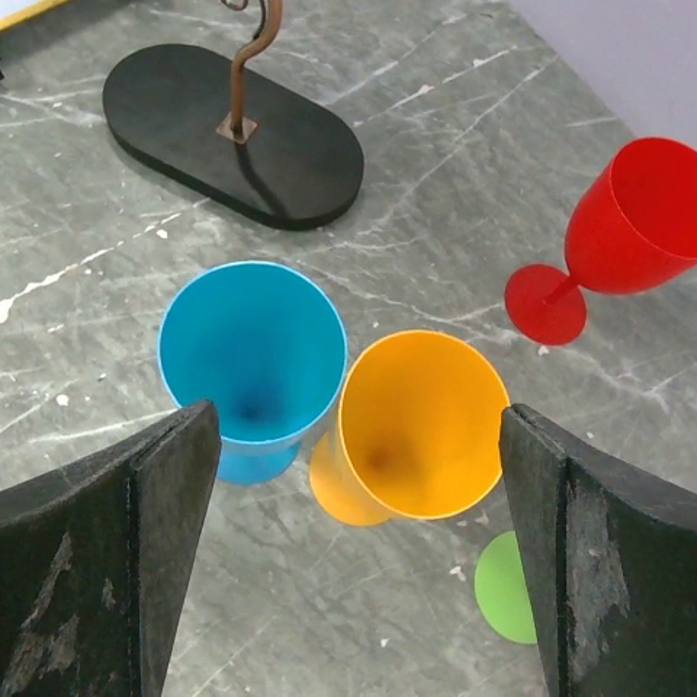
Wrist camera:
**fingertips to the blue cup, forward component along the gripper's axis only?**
12.0 cm

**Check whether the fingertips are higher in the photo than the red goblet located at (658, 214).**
no

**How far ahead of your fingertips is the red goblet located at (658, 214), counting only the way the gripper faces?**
22.9 cm

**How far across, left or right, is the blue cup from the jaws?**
6.9 cm to the left

